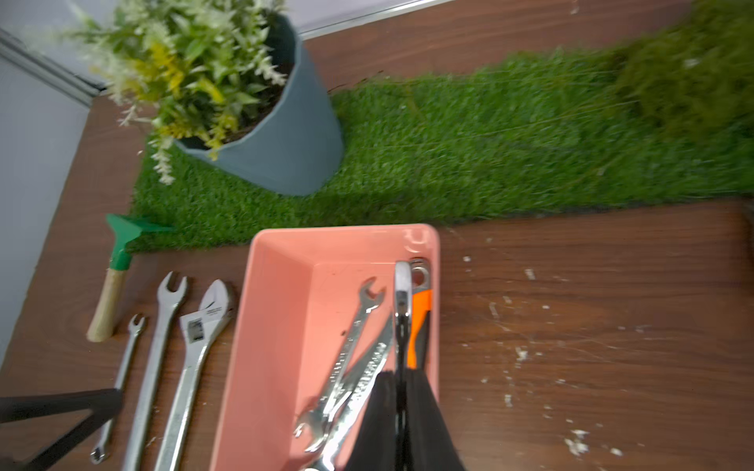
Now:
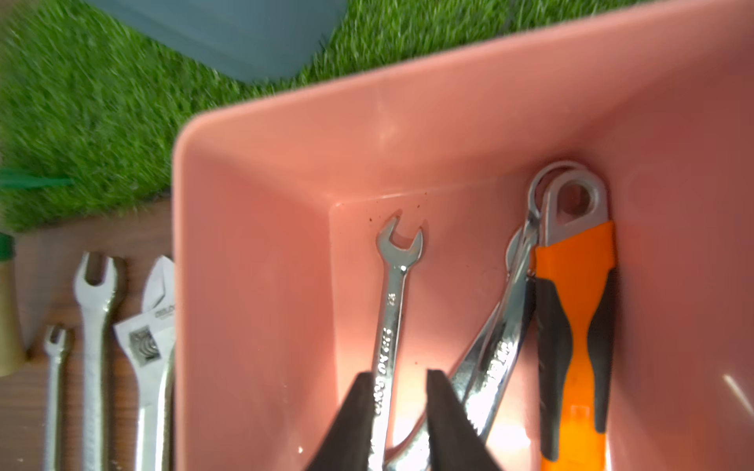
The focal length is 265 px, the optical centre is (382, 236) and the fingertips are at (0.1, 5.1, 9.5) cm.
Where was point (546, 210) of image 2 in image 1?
[409, 281]
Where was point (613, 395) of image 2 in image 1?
[426, 359]
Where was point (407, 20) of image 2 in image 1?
[365, 180]
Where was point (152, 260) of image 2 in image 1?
[210, 281]
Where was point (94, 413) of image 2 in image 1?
[151, 373]
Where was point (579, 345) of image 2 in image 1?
[412, 342]
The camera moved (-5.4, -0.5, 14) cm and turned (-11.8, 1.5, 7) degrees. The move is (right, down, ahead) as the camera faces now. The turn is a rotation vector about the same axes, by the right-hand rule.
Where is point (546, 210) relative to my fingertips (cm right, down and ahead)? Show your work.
Match in image 1: (409, 281)
Lens distortion: small
With the camera's turn undone = (409, 281) rotated by (11.8, -1.5, -7) degrees = (404, 223)
Shift in x = 404 - 546 = -142 px
Pixels from centre = 404 - 382 = 22 px
Depth = (focal length × move right - pixels from centre × move ahead) / shift = (265 × (-5.4) - 22 × 14) / (-142) = (-1431 - 308) / (-142) = -1739 / (-142) = 12.2 cm
Right of the camera = (x - centre x) × depth / focal length = (546 - 382) × 12.2 / 265 = 7.6 cm
Down from the camera = (y - centre y) × depth / focal length = (210 - 236) × 12.2 / 265 = -1.2 cm
Offset = (right, down, depth) - fingertips = (7.6, -1.2, 12.2) - (0.1, 5.1, 9.5) = (7.5, -6.3, 2.7) cm
Between the fingers? no
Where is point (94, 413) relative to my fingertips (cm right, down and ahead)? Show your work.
Match in image 1: (151, 373)
Lens distortion: small
With the camera's turn undone = (151, 373) rotated by (11.8, -1.5, -7) degrees = (174, 337)
Shift in x = 174 - 94 = 80 px
Pixels from centre = 174 - 382 = -208 px
Depth = (focal length × move right - pixels from centre × move ahead) / shift = (265 × (-5.4) - (-208) × 14) / 80 = (-1431 - (-2912)) / 80 = 1481 / 80 = 18.5 cm
Right of the camera ≈ -20.4 cm
Down from the camera ≈ 11.6 cm
Offset = (right, down, depth) - fingertips = (-20.4, 11.6, 18.5) - (0.1, 5.1, 9.5) = (-20.5, 6.5, 9.0) cm
Between the fingers? no
